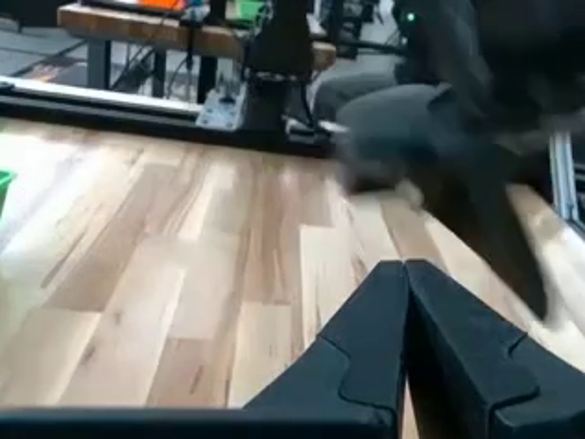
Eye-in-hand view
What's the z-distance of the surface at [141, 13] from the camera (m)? 1.815m.
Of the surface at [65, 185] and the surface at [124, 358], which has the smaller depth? The surface at [124, 358].
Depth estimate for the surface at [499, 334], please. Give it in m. 0.073m.
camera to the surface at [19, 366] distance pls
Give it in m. 0.357m.
